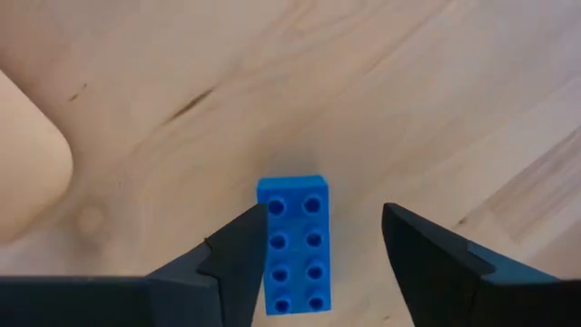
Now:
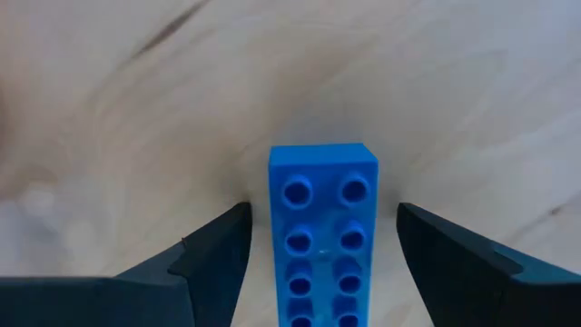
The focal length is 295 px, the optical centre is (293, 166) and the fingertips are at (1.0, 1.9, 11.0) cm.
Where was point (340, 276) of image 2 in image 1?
[308, 267]
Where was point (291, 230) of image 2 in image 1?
[273, 233]
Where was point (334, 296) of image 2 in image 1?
[304, 282]
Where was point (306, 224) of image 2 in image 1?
[282, 229]
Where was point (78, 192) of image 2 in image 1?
[121, 213]
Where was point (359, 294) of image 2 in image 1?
[322, 280]
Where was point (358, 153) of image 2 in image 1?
[312, 179]
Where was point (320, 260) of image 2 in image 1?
[293, 254]
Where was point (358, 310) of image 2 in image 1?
[322, 293]
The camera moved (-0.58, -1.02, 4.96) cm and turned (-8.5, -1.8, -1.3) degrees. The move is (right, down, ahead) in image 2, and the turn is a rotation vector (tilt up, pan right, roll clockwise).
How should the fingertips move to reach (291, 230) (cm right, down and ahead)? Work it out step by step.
In image 1: (273, 233)
Lens distortion: small
Without the rotation = (273, 233) rotated by (8.5, 1.8, 1.3) degrees = (282, 188)
Shift in y = 188 - 230 = -42 px
Pixels from centre = 188 - 166 = 22 px
Depth = (focal length * move down - pixels from centre * move ahead) / shift = (295 * (-1.02) - 22 * 4.96) / (-42) = (-300.9 - 109.12) / (-42) = -410.02 / (-42) = 9.8 cm
Right of the camera = (x - centre x) * depth / focal length = (291 - 293) * 9.8 / 295 = -0.1 cm
Down from the camera = (y - centre y) * depth / focal length = (230 - 166) * 9.8 / 295 = 2.1 cm
From the fingertips = (right, down, depth) - fingertips = (-0.1, 2.1, 9.8) - (1.0, 1.9, 11.0) = (-1.1, 0.2, -1.2) cm
Between the fingers? yes
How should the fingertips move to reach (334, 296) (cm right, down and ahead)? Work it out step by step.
In image 1: (304, 282)
Lens distortion: small
Without the rotation = (304, 282) rotated by (8.5, 1.8, 1.3) degrees = (311, 234)
Shift in y = 234 - 296 = -62 px
Pixels from centre = 234 - 166 = 68 px
Depth = (focal length * move down - pixels from centre * move ahead) / shift = (295 * (-1.02) - 68 * 4.96) / (-62) = (-300.9 - 337.28) / (-62) = -638.18 / (-62) = 10.3 cm
Right of the camera = (x - centre x) * depth / focal length = (334 - 293) * 10.3 / 295 = 1.4 cm
Down from the camera = (y - centre y) * depth / focal length = (296 - 166) * 10.3 / 295 = 4.5 cm
From the fingertips = (right, down, depth) - fingertips = (1.4, 4.5, 10.3) - (1.0, 1.9, 11.0) = (0.4, 2.6, -0.7) cm
Between the fingers? no
